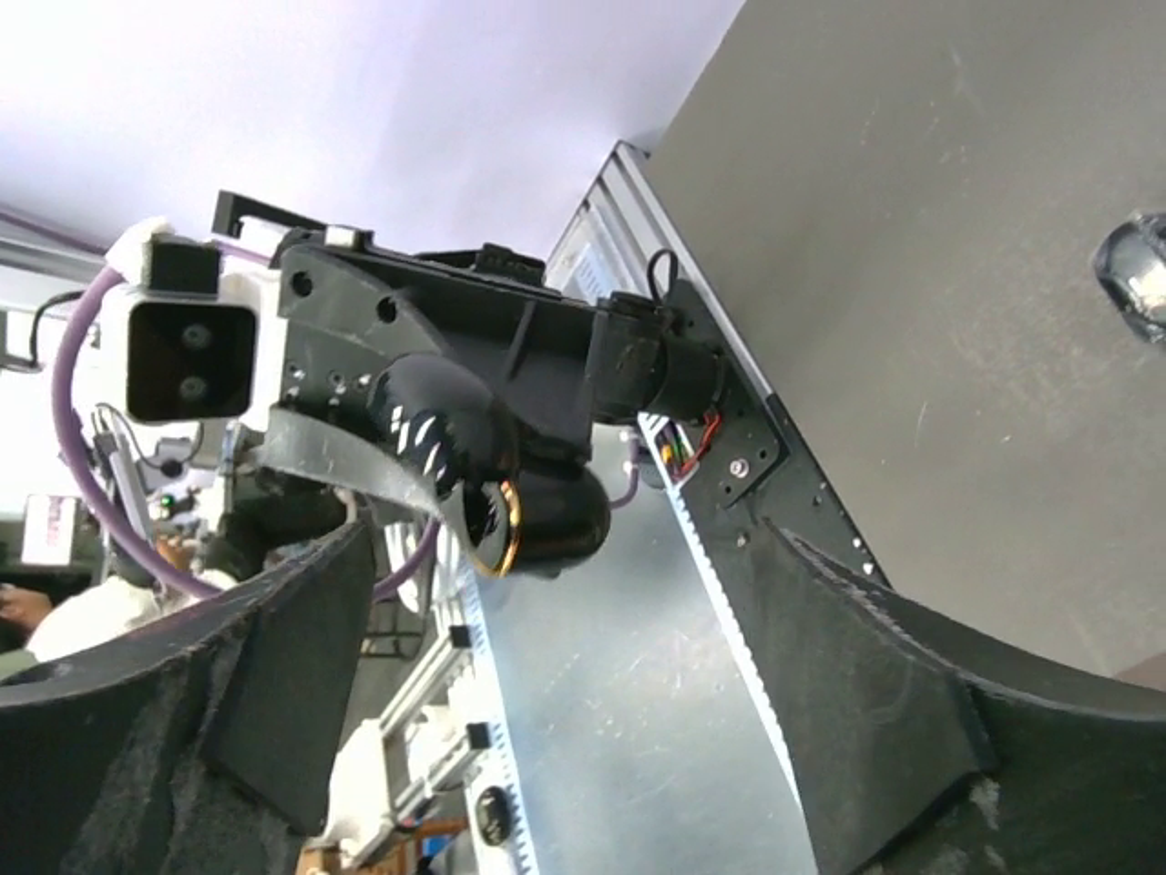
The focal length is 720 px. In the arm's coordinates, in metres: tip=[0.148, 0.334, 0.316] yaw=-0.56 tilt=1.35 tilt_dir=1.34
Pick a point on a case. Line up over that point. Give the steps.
Case: pixel (545, 518)
Going straight down, the gripper lands at: (564, 540)
Offset right in the image ≈ 0.001 m
Offset up in the image ≈ 0.004 m
Image right, in the arm's axes = (cos(yaw), sin(yaw)) = (cos(-0.56), sin(-0.56)) = (0.847, -0.531)
Image up, in the arm's axes = (-sin(yaw), cos(yaw)) = (0.531, 0.847)
Move = offset right × image right + offset up × image up = 0.001 × (0.847, -0.531) + 0.004 × (0.531, 0.847) = (0.003, 0.003) m
Goal = tip + move = (0.148, 0.334) + (0.003, 0.003) = (0.151, 0.337) m
Length of the move = √(0.003² + 0.003²) = 0.004 m
Lined up before the move (within 0.02 m)? 0.004 < 0.02, so yes
